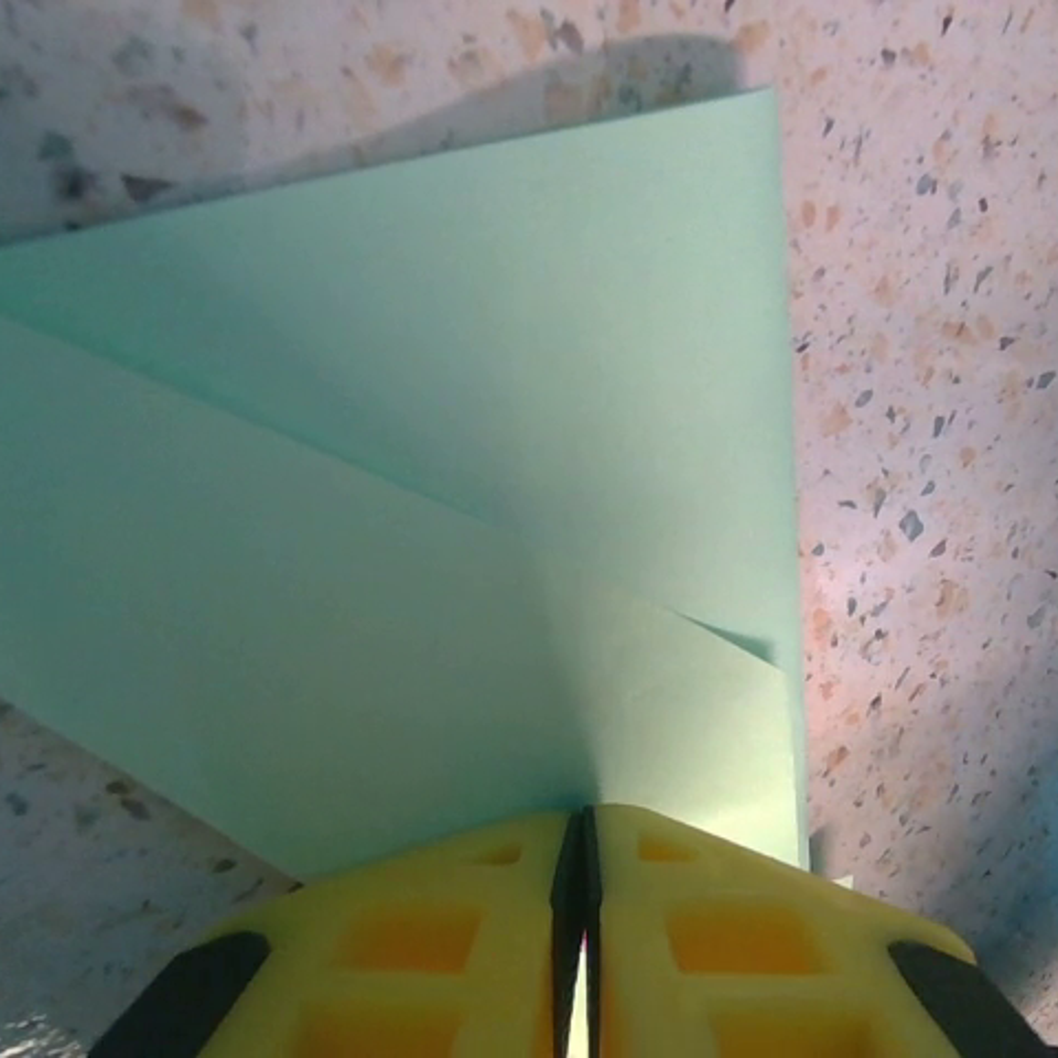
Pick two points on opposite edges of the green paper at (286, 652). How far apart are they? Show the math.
Physical span ~ 3.1 cm
Endpoints: (211, 823), (365, 473)
Span in the image = sqrt((365 - 211)**2 + (823 - 473)**2) = 382 px
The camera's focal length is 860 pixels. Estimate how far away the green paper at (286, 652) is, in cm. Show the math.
Distance from the camera = focal length * physical span / span in the image = 860 * 3.1 / 382 = 7.0 cm
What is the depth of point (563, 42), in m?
0.065
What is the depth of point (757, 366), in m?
0.084
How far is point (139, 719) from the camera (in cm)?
6.4
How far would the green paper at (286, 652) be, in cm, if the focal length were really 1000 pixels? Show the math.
Distance from the camera = focal length * physical span / span in the image = 1000 * 3.1 / 382 = 8.1 cm
